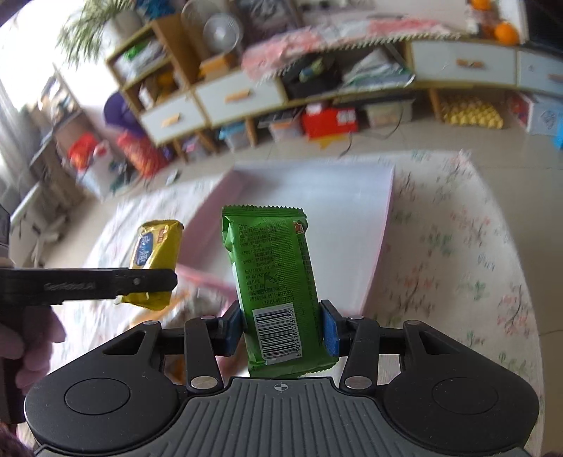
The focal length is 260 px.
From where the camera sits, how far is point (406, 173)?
0.324 m

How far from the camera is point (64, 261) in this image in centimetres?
133.2

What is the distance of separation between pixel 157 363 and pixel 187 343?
12mm

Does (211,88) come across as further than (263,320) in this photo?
Yes

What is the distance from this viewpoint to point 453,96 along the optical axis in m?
0.878

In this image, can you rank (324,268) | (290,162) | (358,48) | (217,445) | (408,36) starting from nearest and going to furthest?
1. (217,445)
2. (324,268)
3. (290,162)
4. (408,36)
5. (358,48)

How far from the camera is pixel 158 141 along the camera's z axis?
3.941ft

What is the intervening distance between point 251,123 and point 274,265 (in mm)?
1128

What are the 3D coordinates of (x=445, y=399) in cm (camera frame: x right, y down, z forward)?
(3.8, 3.6, 4.4)

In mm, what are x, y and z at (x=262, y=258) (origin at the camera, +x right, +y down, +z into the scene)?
(-9, 7, 113)

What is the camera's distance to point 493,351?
156 mm

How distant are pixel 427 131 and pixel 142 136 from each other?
141.8cm

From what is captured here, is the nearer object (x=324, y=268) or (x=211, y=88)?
(x=324, y=268)

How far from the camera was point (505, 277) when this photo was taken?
0.188 metres

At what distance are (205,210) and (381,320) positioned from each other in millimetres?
267

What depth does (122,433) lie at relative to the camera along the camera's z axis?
0.034 meters

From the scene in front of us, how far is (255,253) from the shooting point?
0.372 ft

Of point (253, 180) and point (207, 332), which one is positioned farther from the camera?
point (253, 180)

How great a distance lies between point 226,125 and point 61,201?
6.444ft

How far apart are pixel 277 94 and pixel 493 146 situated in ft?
2.885

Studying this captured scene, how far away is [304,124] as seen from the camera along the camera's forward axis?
3.340 feet

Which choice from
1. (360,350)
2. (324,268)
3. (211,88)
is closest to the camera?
(360,350)

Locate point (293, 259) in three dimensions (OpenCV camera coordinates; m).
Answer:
(0.005, 0.007, 0.115)
